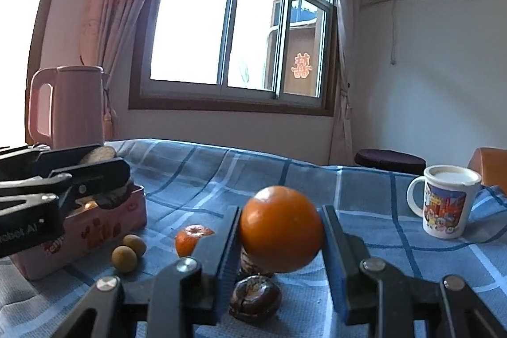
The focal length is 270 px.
- Treating the picture as a map oriented with north at the top, which is further south: the printed mug or the pink jug?
= the printed mug
- Does `assert z(the large orange seen at x=280, y=224) >= z(the pink jug)` pass, with z the distance along the camera's optical axis?
= no
- Answer true or false: the printed mug would be the longer one if set beside the large orange seen at x=280, y=224.
= true
- Which would be the incorrect pick if the instruction was 'take the one on the left in this view', the small orange seen at x=189, y=236 or the pink jug?
= the small orange
- If a cover slid in from the right edge of the image, would the printed mug be hidden before or after the small orange seen at x=189, y=236?
= before
- In an unmirrored copy of the camera image, which side of the large orange seen at x=280, y=224 would the printed mug appear on: right or left?
= right
